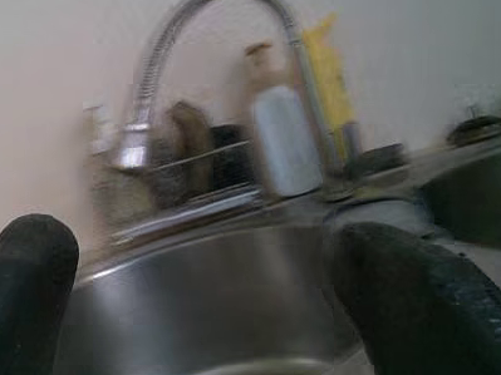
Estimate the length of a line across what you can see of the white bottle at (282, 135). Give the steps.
Physical size ≈ 18.9 cm
Endpoints: (258, 44), (299, 194)
Size in pixels = sqrt((299 - 258)^2 + (194 - 44)^2) = 156 px
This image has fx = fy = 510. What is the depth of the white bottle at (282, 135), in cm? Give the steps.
Depth = focal length * physical size / size in pixels = 510 * 18.9 / 156 = 61.8 cm
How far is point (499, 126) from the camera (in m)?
0.611
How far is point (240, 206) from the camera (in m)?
0.616
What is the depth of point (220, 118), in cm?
67.2
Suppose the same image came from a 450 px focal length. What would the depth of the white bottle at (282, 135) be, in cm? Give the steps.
Depth = focal length * physical size / size in pixels = 450 * 18.9 / 156 = 54.5 cm
